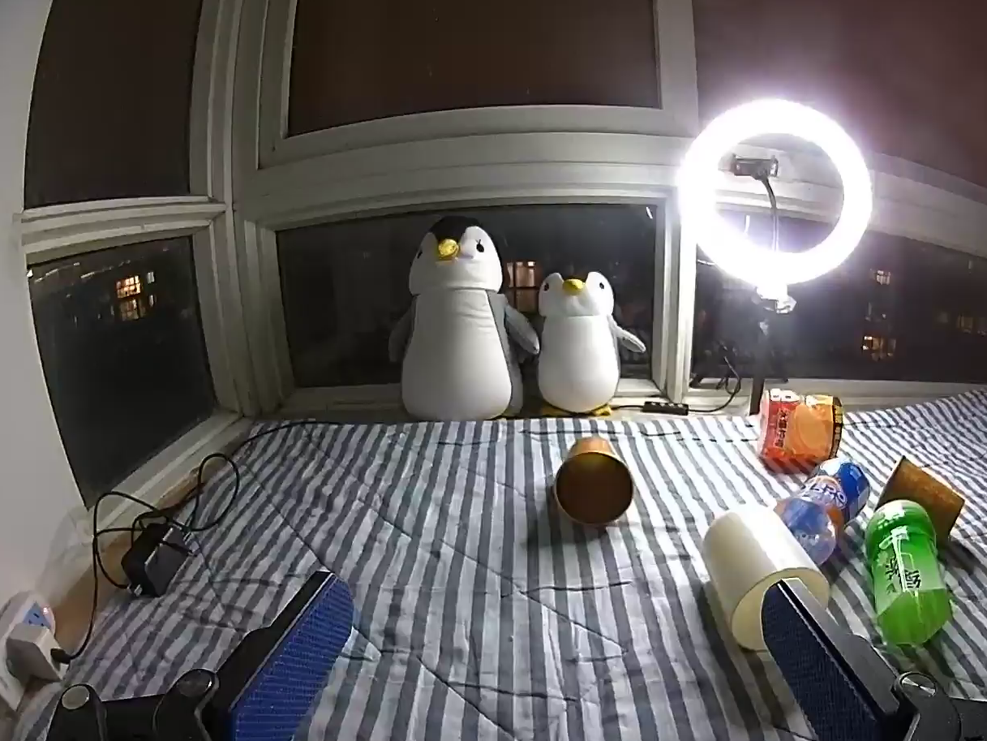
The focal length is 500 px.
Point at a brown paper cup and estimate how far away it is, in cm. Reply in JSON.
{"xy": [594, 482], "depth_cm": 46.8}
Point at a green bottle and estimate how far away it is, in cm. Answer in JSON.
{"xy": [913, 603], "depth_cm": 27.5}
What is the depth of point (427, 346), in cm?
67.8
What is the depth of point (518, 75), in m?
0.619
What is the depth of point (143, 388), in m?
0.544
